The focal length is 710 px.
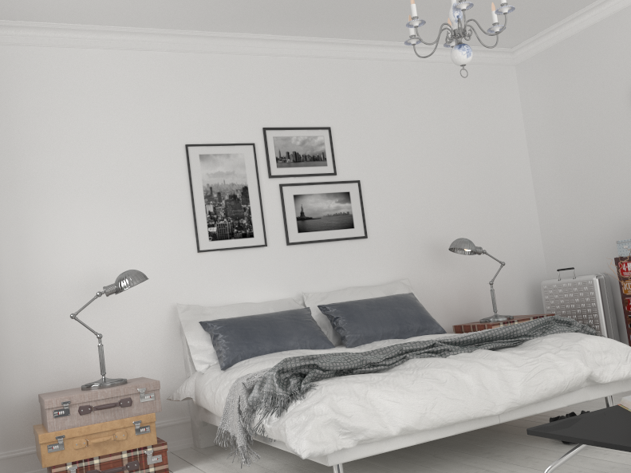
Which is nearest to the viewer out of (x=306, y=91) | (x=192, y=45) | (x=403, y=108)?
(x=192, y=45)

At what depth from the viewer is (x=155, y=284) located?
5.07 m

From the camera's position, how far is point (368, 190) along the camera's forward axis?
590 centimetres

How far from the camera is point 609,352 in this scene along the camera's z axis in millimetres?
3691

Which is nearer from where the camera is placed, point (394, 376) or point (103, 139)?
point (394, 376)

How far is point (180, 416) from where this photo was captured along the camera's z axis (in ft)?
16.4

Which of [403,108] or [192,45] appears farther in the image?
[403,108]

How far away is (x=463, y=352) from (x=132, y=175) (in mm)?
2701

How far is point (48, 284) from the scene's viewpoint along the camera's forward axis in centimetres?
477

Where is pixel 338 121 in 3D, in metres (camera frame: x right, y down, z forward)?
(0.19, -0.95, 5.87)

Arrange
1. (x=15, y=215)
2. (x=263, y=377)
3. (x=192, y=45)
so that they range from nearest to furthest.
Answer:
(x=263, y=377)
(x=15, y=215)
(x=192, y=45)

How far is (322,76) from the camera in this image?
5.86m

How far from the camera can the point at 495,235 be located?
252 inches

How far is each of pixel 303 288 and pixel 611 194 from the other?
269cm

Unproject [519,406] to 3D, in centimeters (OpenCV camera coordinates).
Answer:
(97, 81, 334)

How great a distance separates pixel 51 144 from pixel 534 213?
426 centimetres

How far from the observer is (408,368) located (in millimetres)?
3481

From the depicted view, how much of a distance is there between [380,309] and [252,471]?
1.60 meters

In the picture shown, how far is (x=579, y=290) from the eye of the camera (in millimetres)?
5872

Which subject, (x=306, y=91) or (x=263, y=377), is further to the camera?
(x=306, y=91)

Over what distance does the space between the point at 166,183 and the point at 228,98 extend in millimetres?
850

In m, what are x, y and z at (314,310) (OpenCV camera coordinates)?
(-0.01, 0.56, 5.29)

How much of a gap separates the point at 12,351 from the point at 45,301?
0.37 meters
